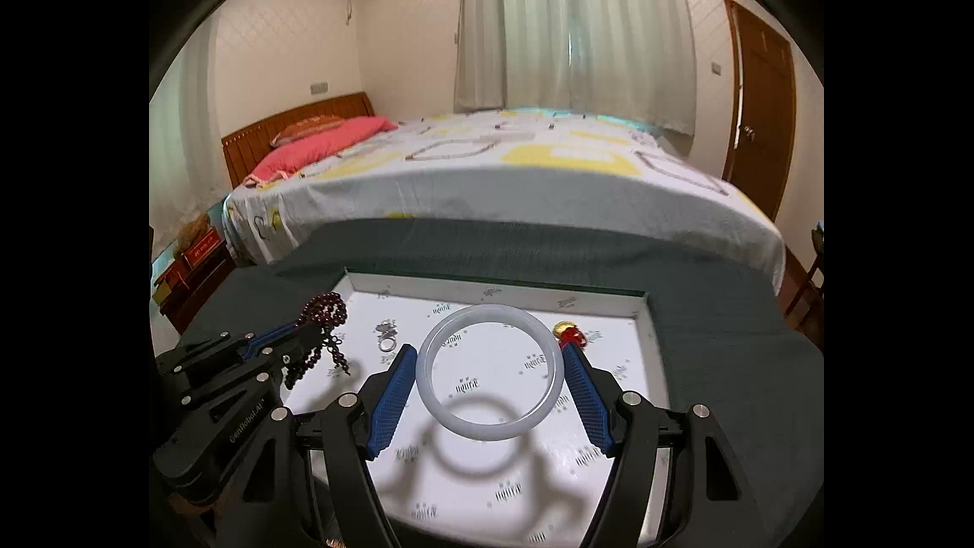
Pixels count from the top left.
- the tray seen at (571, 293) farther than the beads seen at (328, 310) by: 7.2 cm
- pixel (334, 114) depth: 135.9 cm
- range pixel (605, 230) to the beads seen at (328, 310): 38.3 cm
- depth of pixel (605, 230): 37.7 cm
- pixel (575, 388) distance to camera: 9.7 cm
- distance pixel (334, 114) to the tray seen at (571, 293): 209.0 cm
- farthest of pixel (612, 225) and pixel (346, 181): pixel (346, 181)
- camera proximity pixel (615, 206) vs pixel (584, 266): pixel (584, 266)
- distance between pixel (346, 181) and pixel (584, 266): 54.7 cm
